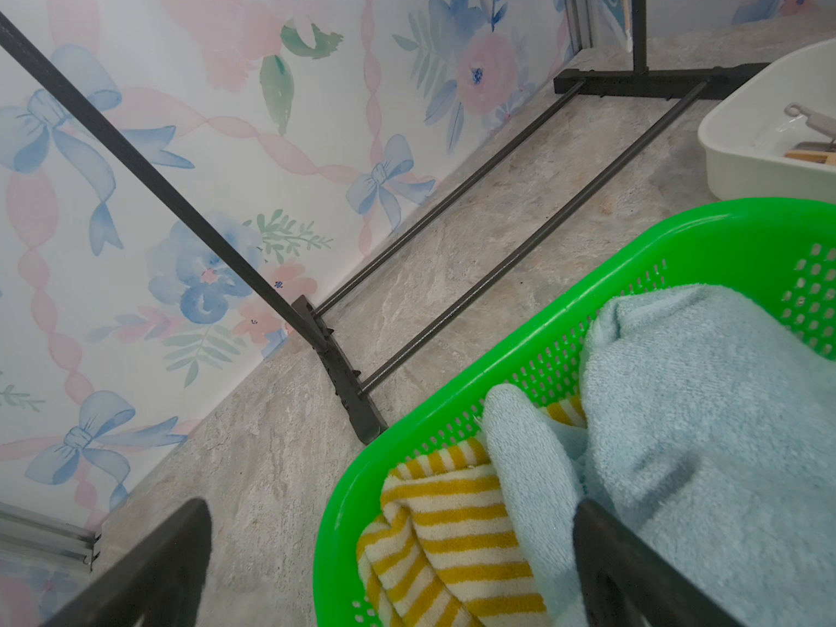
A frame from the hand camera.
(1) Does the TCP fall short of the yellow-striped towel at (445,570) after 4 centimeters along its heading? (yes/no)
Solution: yes
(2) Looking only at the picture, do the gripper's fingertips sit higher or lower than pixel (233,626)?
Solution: higher
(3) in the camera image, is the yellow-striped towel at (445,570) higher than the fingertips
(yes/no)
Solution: no
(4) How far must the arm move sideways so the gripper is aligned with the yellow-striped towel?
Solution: right by 2.8 centimeters
